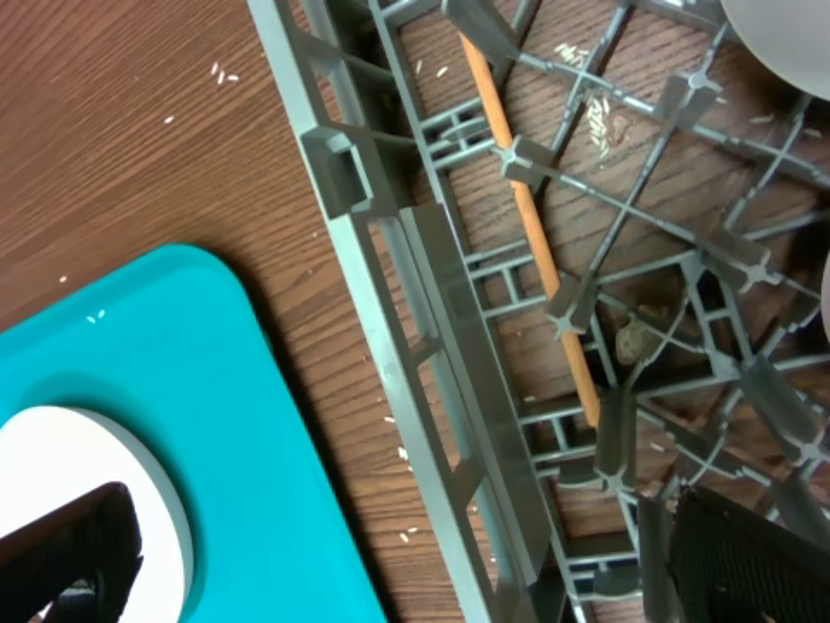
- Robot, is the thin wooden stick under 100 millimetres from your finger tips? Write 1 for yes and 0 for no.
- 0
